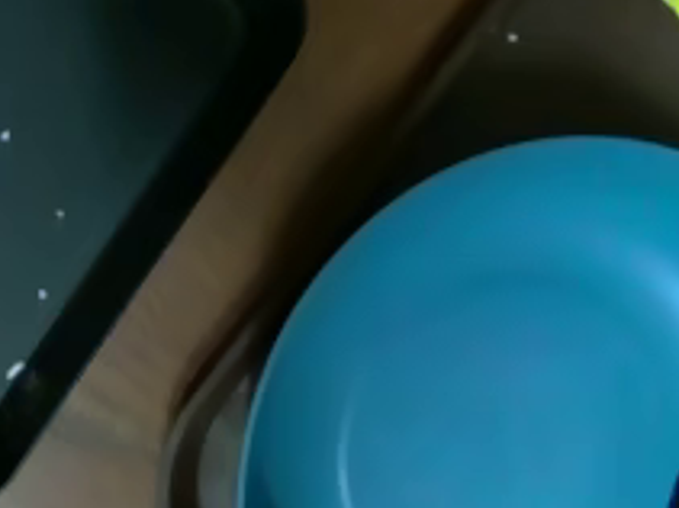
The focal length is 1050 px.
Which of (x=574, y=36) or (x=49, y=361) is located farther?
(x=574, y=36)

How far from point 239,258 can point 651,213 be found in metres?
0.129

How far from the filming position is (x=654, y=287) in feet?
1.184

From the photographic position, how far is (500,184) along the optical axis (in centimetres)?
32.4

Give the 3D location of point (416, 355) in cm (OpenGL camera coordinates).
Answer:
(2.3, -3.1, -34.4)

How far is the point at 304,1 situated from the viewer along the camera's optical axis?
0.325 meters

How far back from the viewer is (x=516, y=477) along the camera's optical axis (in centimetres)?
35.8

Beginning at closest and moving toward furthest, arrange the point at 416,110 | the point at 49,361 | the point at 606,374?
the point at 49,361
the point at 416,110
the point at 606,374

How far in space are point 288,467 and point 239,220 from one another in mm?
77

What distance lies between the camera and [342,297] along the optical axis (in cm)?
31.8

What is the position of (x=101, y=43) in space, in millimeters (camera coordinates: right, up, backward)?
(-74, 65, -312)

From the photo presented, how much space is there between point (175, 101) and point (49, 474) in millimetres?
121

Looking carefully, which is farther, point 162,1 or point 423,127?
point 423,127

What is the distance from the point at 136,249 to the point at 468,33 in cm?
12.9

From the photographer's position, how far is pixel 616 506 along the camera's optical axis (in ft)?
1.212

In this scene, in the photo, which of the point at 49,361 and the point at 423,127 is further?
the point at 423,127

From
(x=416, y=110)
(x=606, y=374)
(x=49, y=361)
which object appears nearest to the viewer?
(x=49, y=361)

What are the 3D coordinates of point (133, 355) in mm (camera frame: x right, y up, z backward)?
(-65, -31, -324)

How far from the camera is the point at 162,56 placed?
31.8cm

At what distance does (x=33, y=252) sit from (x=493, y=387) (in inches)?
6.04

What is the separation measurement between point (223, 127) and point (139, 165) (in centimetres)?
2.9

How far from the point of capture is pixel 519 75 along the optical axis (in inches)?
13.88

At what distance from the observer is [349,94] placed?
0.339m
